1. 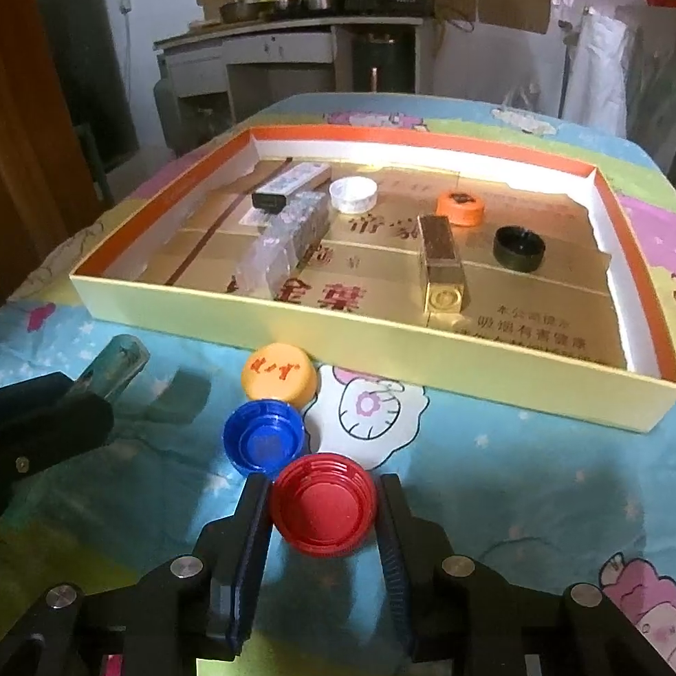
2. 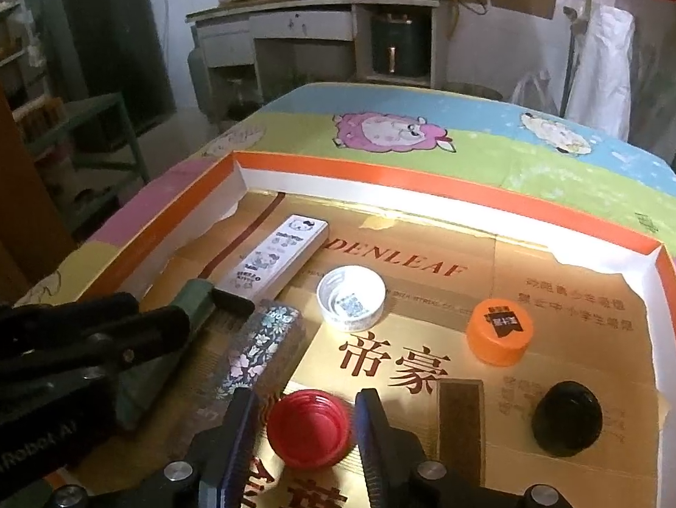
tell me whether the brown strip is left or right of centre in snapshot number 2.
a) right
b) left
a
